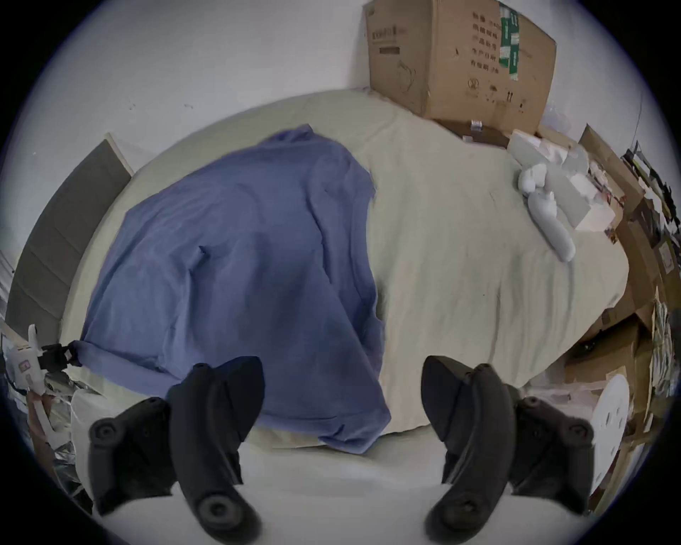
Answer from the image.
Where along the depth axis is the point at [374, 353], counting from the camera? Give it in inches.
approx. 6.1in
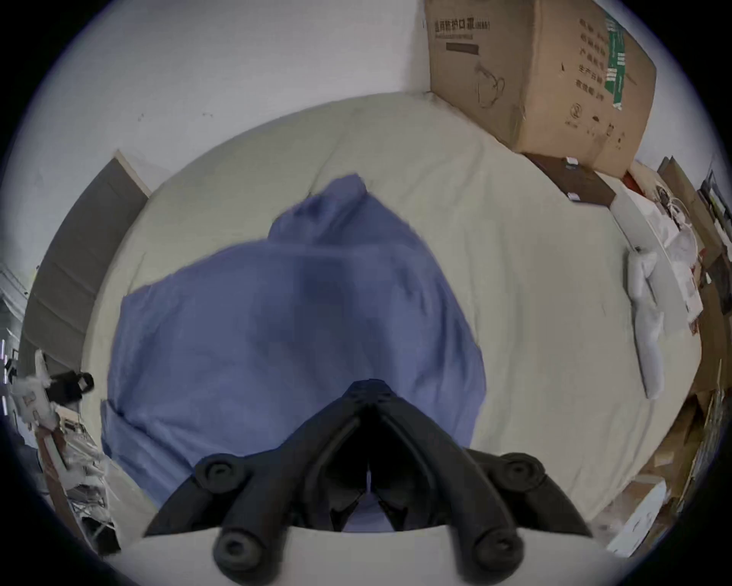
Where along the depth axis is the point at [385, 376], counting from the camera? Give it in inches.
approx. 6.7in
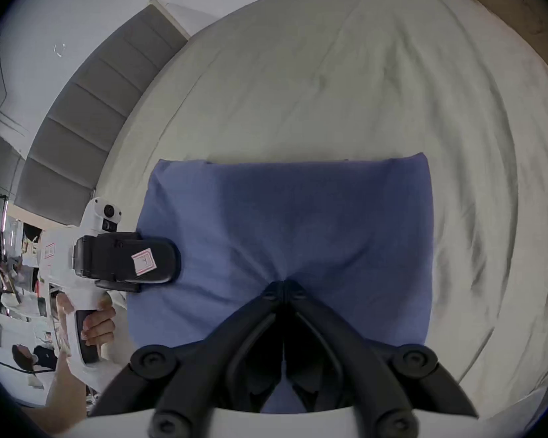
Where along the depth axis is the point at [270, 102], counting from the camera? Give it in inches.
approx. 7.0in
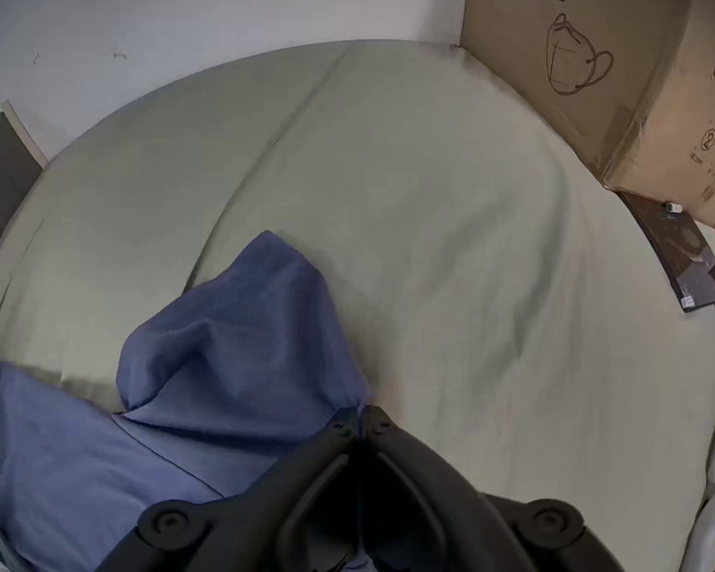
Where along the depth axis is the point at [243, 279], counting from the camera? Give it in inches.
approx. 6.5in
